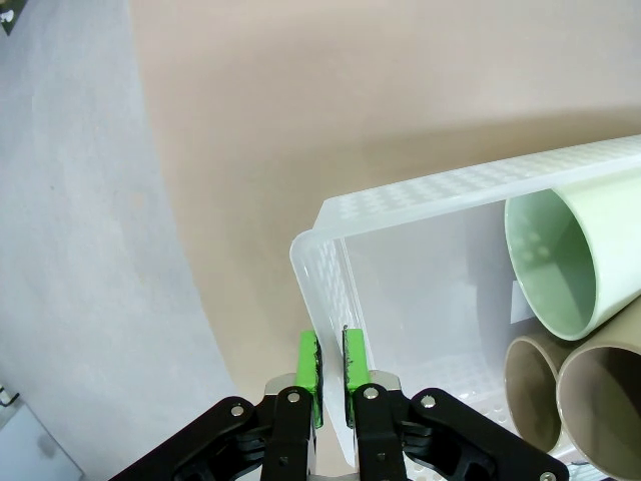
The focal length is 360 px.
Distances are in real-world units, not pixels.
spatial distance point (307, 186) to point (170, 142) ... 0.103 meters
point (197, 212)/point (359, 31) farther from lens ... point (197, 212)
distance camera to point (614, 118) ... 0.177 meters
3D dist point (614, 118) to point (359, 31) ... 0.182 meters
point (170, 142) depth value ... 0.234 meters
